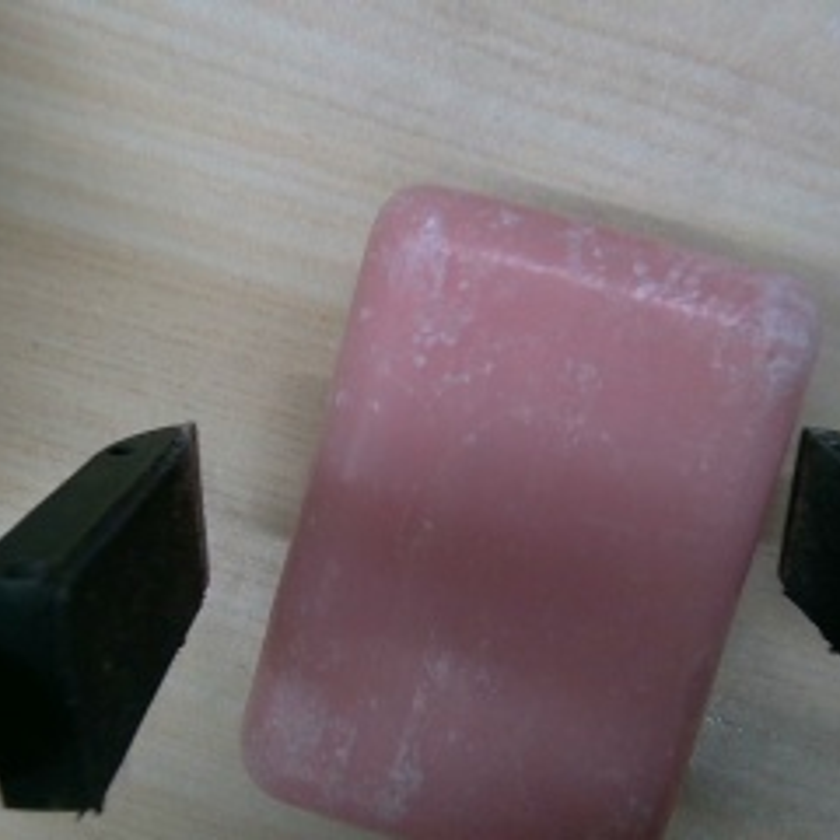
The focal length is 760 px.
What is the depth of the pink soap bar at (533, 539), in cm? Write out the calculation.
Actual span ~ 5.0 cm
Endpoints: (308, 482), (739, 593)
Apparent span = sqrt((739 - 308)**2 + (593 - 482)**2) = 445 px
Depth = focal length * actual span / apparent span = 760 * 5.0 / 445 = 8.5 cm
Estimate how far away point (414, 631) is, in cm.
8.6
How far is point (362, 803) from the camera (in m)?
0.09
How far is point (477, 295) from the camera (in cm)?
8.3
